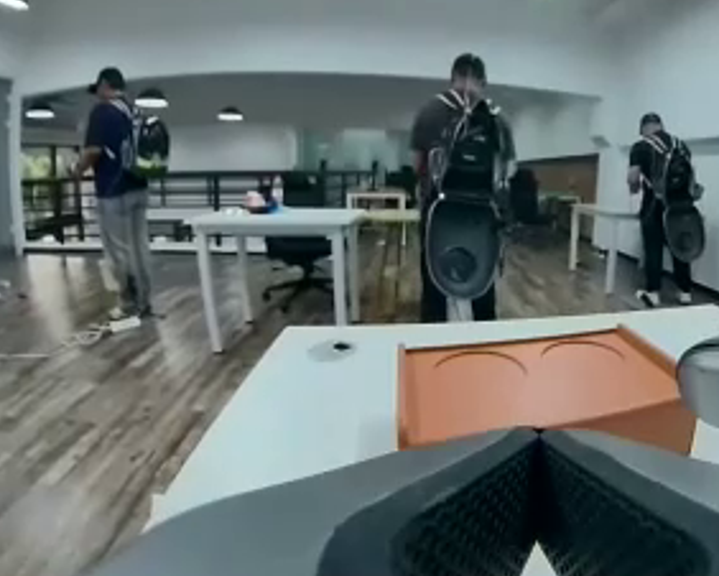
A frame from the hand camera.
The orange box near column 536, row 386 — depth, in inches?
11.1 inches
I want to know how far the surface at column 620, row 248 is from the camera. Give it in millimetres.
3784 millimetres
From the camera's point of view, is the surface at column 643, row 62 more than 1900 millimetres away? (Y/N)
Y
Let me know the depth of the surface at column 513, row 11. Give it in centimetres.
358.2 centimetres
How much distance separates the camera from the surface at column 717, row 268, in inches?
88.9 inches
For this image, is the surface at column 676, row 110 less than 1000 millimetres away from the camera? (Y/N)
N
